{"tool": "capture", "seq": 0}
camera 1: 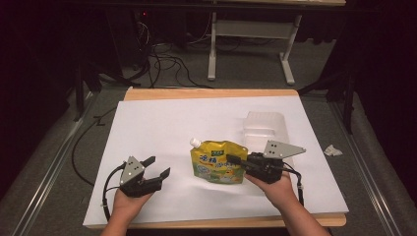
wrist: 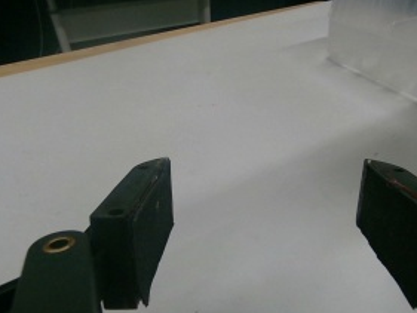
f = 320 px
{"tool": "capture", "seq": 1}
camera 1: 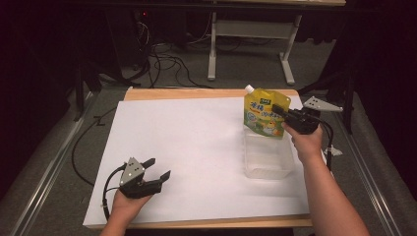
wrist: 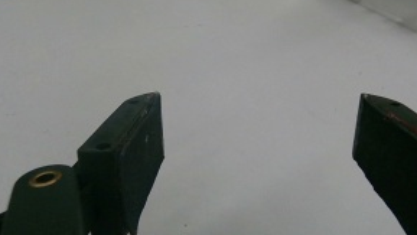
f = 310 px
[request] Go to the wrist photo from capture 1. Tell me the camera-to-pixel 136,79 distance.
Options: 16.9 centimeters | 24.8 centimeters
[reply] 24.8 centimeters
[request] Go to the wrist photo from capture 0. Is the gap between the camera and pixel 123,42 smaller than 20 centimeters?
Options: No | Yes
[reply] No
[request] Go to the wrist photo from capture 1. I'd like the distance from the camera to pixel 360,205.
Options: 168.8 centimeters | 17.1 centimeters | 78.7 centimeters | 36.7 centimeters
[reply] 17.1 centimeters
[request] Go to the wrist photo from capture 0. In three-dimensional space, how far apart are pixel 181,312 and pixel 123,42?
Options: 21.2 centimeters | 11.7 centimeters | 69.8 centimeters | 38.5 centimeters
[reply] 38.5 centimeters
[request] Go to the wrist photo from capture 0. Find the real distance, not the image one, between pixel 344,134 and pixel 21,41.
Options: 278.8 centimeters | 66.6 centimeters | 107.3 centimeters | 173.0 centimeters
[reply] 173.0 centimeters
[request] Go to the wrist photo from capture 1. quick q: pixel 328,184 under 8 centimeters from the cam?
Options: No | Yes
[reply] No
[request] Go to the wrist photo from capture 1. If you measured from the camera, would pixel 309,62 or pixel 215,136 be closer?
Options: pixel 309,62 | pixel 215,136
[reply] pixel 215,136
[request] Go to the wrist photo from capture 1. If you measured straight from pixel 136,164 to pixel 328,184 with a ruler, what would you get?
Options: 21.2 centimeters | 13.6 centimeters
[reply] 13.6 centimeters
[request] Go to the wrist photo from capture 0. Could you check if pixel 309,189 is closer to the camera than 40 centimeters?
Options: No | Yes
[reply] Yes
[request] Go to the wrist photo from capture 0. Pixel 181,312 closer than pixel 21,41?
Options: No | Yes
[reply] Yes
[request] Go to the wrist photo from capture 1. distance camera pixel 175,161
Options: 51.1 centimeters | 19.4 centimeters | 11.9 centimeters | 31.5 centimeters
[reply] 19.4 centimeters
